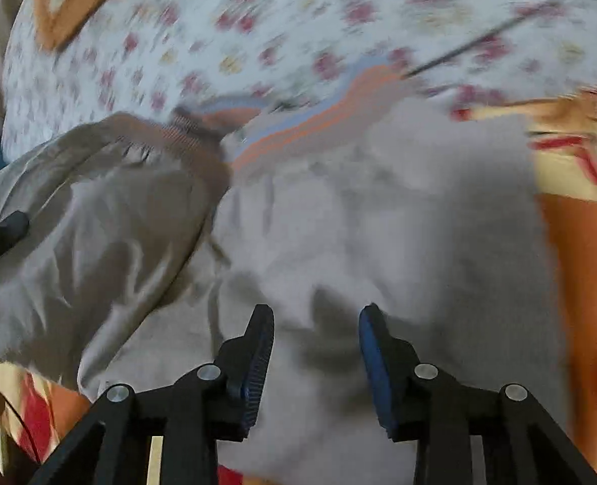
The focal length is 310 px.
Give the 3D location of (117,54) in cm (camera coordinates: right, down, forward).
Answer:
(-25.5, -25.7, 31.8)

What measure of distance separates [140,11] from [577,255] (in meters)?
0.50

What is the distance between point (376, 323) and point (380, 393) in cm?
2.8

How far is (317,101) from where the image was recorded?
0.861ft

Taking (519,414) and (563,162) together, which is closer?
(519,414)

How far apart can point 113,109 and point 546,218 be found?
50.7cm

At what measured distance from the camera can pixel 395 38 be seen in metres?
0.21

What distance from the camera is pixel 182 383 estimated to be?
0.07 m

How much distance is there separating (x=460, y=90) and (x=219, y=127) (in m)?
0.23

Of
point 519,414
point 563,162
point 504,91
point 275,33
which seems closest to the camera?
point 519,414

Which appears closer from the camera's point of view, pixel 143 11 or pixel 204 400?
pixel 204 400

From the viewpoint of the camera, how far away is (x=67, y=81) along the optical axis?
1.225ft

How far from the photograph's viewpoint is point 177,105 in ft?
1.03

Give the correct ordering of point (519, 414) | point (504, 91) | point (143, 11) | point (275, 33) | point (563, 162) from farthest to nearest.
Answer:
point (143, 11)
point (275, 33)
point (504, 91)
point (563, 162)
point (519, 414)

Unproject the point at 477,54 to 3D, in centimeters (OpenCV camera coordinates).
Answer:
(14.8, -15.6, 19.1)

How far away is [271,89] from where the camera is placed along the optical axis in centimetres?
27.0

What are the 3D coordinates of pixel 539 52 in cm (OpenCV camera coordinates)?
(20.3, -16.1, 16.5)

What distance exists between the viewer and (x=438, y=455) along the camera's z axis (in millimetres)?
49

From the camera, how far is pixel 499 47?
17.9 cm

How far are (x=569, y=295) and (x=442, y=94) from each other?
193 millimetres

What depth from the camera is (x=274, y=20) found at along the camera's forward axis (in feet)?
0.79

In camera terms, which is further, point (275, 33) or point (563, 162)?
point (275, 33)

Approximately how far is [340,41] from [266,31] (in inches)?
2.97
